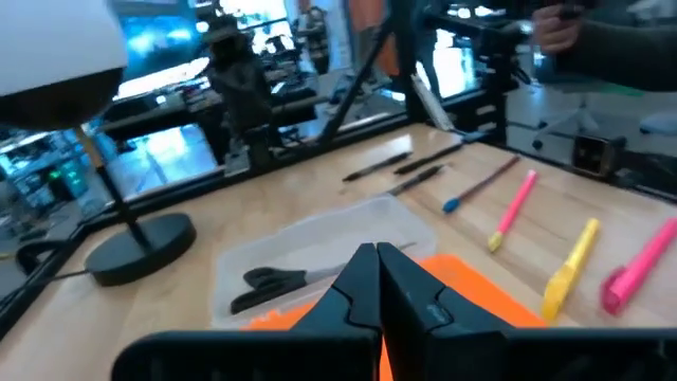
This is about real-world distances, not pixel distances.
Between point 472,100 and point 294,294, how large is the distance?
66.4cm

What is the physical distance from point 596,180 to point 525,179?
0.248 ft

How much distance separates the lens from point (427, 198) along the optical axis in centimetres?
46.4

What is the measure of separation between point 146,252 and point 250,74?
293mm

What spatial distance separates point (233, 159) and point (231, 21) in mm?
328

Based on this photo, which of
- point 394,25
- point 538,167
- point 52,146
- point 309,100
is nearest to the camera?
point 538,167

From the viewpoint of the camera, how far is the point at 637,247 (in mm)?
299

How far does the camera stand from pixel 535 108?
3012 mm

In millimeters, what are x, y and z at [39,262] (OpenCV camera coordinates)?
(-510, 117, 573)

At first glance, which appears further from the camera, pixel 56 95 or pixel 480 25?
pixel 480 25

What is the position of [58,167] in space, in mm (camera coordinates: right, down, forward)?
(-2963, -275, 3550)

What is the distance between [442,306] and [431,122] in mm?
723

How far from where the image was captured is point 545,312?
0.852ft

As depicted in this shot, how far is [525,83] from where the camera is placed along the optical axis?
82.8cm

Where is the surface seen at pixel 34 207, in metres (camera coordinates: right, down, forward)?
(-2.992, 0.136, 3.301)

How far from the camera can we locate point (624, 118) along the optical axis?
80.88 inches

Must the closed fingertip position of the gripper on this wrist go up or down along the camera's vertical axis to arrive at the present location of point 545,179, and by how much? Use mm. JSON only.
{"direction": "up", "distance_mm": 38}

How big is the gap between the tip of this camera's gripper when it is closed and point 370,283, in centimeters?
3.3

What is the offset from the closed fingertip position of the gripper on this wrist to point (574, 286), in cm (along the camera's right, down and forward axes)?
(18.2, 5.7, 16.9)

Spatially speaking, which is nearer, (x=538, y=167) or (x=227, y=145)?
(x=538, y=167)

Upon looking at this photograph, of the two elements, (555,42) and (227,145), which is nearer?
(555,42)

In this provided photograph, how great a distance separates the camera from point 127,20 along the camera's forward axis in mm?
1113

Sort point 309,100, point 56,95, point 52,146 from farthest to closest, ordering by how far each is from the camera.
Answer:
point 52,146 > point 309,100 > point 56,95

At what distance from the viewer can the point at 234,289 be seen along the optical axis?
0.374 metres

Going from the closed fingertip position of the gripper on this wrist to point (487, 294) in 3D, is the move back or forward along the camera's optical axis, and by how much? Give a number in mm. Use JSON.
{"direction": "forward", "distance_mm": 137}

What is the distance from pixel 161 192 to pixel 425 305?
2.543ft

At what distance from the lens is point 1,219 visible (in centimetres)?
307.4
